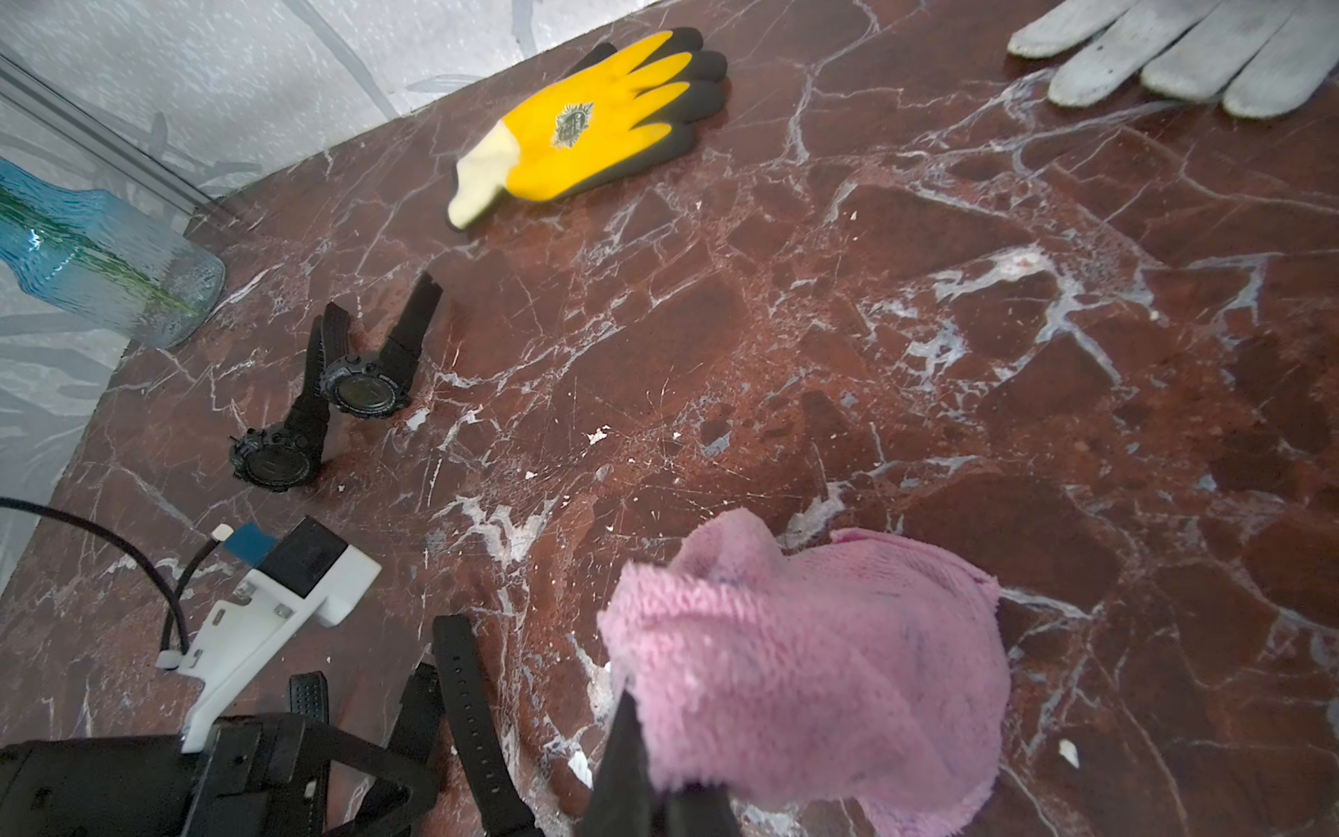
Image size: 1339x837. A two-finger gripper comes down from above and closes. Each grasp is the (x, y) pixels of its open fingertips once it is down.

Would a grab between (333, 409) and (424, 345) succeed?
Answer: Yes

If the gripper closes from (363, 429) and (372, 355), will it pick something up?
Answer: Yes

